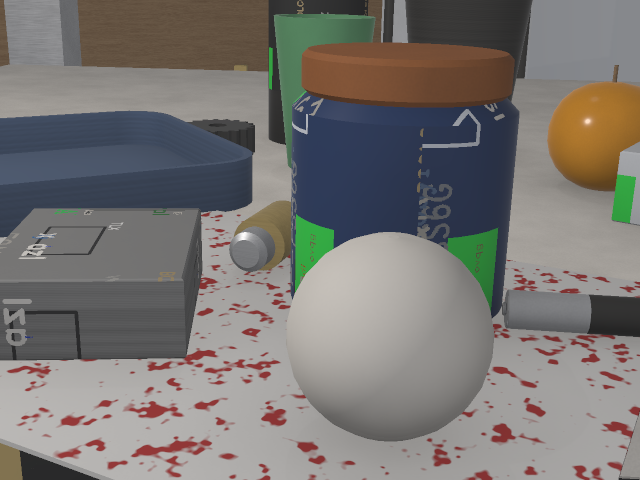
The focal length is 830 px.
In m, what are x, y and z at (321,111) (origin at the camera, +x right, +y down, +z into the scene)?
(0.001, -0.043, 0.276)

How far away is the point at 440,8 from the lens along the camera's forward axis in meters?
0.545

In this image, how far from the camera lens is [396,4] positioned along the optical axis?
236.0 centimetres

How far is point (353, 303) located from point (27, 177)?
0.360 metres

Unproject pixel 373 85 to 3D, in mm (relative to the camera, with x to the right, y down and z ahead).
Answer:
(17, -49, 263)

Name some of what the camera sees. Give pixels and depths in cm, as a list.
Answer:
- box (100, 284): 26.6 cm
- ball (390, 336): 20.1 cm

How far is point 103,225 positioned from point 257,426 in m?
0.123

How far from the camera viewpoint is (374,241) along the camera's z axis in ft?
0.716

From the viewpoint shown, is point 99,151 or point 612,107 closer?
point 612,107

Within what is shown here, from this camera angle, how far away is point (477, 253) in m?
0.282

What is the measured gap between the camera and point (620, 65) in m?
3.166

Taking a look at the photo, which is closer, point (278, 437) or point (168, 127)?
point (278, 437)

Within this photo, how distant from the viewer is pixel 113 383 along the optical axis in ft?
0.850

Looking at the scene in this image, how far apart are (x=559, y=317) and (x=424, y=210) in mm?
69

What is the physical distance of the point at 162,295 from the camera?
269 mm

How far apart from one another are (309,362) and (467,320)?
4.1cm

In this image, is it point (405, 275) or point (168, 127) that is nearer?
point (405, 275)

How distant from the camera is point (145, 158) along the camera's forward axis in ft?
1.857
